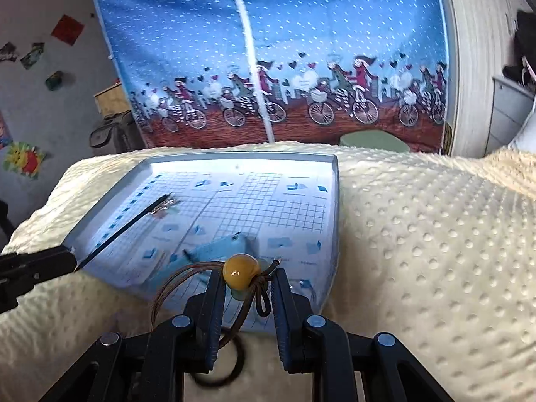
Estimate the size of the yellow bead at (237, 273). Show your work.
Actual span ≈ 1.8 cm
Opposite edges: (227, 284), (253, 257)
Span in the image = √((253 - 227)² + (284 - 257)²) = 37 px
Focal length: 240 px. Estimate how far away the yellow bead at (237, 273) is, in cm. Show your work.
Depth = focal length × actual span / span in the image = 240 × 1.8 / 37 = 11.7 cm
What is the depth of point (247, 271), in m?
0.108
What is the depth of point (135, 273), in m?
0.255
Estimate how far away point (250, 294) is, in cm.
10.7
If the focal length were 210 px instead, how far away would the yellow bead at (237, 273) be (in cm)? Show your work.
Depth = focal length × actual span / span in the image = 210 × 1.8 / 37 = 10.2 cm
